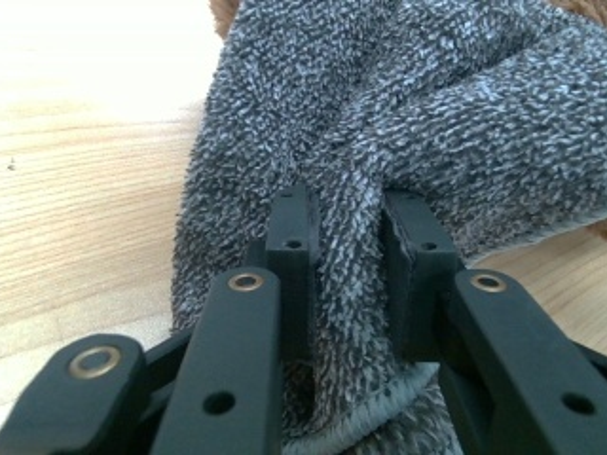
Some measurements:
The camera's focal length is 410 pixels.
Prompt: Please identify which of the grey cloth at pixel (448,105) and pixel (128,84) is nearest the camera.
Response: the grey cloth at pixel (448,105)

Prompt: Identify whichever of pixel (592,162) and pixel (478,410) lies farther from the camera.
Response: pixel (592,162)

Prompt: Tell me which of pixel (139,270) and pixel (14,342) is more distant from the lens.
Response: pixel (139,270)

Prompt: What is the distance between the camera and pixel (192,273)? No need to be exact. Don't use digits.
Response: twelve centimetres

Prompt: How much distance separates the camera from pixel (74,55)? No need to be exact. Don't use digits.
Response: twenty-two centimetres

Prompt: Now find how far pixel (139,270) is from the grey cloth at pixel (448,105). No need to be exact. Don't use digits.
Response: twelve centimetres

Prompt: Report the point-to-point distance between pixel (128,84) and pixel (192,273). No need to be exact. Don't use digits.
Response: fourteen centimetres

